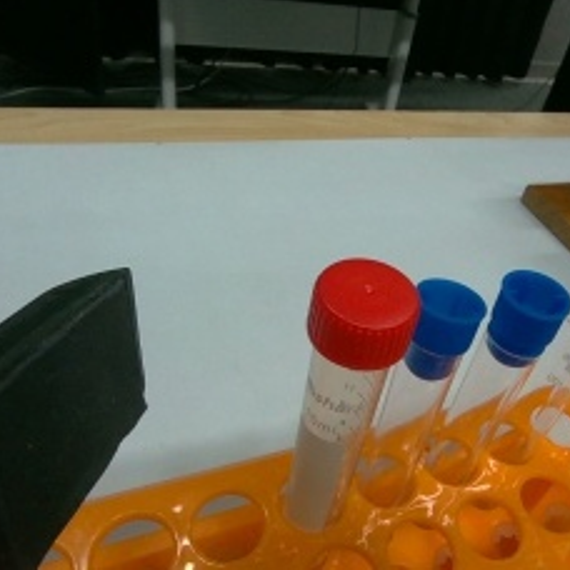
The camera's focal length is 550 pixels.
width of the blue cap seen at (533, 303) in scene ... 15 mm
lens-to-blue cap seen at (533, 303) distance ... 126 mm
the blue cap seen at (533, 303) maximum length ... 22 mm
